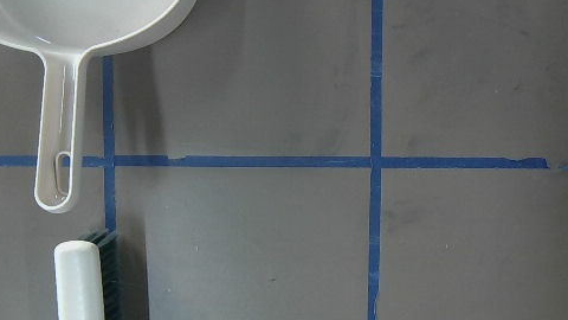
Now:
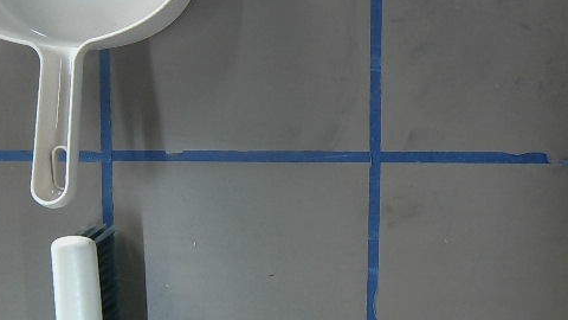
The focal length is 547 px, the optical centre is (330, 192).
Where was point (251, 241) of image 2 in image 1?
[252, 245]
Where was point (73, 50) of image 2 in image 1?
[77, 57]
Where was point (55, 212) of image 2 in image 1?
[58, 217]
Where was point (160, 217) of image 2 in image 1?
[162, 222]
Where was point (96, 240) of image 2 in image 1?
[99, 244]
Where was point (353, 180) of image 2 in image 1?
[354, 186]
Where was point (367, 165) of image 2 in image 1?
[368, 170]
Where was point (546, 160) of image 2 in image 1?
[545, 165]
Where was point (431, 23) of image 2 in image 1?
[431, 29]
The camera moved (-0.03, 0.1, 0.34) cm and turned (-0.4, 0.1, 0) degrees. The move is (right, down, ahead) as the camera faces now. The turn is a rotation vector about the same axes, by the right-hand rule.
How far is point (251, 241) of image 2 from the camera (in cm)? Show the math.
In image 1: (252, 245)
Lens distortion: small
With the camera's turn undone = (252, 245) rotated by (0.4, -0.1, 0) degrees = (251, 241)
Shift in x = 251 - 251 = 0 px, too small to triangulate
Estimated depth ~ 50.1 cm
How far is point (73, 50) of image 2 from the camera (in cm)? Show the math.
In image 1: (77, 57)
Lens distortion: small
With the camera's turn undone = (77, 57) rotated by (0.4, -0.1, 0) degrees = (75, 53)
Shift in y = 53 - 50 = 3 px, too small to triangulate
Estimated depth ~ 42.7 cm
